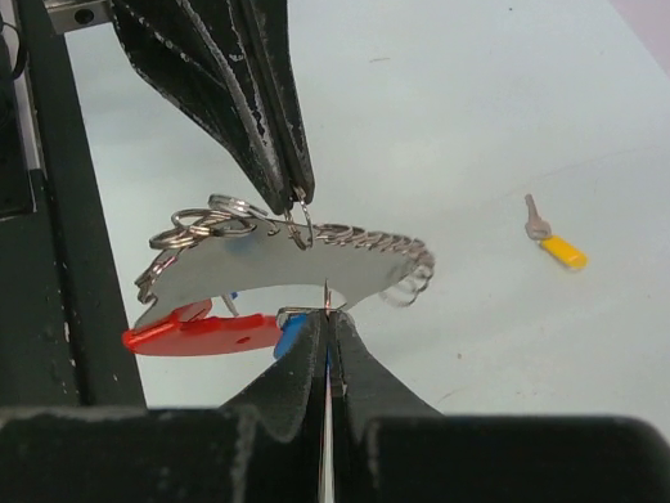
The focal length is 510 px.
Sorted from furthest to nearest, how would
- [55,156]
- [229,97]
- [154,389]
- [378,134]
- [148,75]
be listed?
[378,134] > [55,156] > [154,389] > [148,75] > [229,97]

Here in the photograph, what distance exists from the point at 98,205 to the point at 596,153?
50.9 cm

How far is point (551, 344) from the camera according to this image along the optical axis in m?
0.44

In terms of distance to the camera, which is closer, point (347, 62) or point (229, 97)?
point (229, 97)

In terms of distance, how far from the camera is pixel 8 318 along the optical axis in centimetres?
36.3

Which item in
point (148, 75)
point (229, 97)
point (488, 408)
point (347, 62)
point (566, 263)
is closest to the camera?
point (229, 97)

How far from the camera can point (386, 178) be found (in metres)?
0.49

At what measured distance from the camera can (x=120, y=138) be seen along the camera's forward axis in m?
0.45

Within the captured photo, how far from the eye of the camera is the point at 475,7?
627mm

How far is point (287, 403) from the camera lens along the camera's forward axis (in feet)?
0.27

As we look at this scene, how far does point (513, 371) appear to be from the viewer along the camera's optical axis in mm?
421

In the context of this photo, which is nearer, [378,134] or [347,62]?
[378,134]

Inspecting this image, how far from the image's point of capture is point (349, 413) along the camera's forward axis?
0.247 ft

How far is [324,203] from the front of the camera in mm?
461

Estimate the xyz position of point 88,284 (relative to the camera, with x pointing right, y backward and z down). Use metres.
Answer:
(-0.194, -0.392, 0.026)

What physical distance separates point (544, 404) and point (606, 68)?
44.0cm

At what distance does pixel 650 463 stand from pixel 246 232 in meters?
0.13

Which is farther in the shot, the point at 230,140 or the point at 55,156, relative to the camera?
the point at 55,156

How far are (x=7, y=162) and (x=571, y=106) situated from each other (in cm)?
57.7

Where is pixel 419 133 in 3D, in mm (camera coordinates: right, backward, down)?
(87, -519, -121)

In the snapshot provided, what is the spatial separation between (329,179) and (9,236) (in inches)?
10.62

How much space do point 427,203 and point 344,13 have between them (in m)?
0.26

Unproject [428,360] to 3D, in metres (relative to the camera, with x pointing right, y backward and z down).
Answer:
(0.077, -0.411, 0.090)
